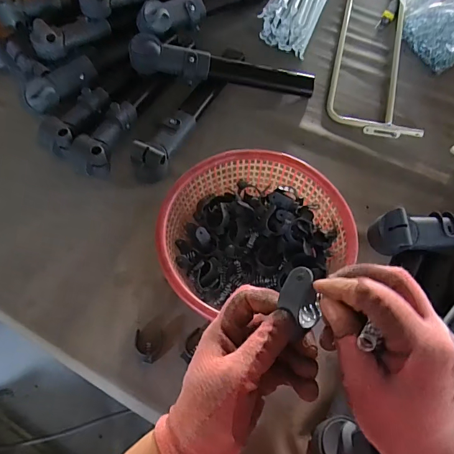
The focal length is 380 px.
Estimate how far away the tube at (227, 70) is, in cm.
79.5
